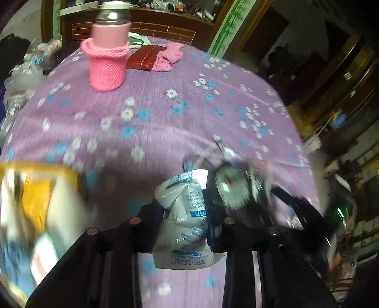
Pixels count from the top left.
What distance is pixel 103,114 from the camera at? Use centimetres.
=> 23 cm
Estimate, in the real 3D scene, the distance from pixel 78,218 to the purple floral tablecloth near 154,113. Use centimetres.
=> 22 cm
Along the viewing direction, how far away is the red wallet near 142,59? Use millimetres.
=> 313 mm
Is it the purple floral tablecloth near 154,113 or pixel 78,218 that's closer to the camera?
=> Pixel 78,218
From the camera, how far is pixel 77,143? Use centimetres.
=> 19 cm
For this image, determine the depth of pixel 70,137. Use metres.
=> 0.19 m
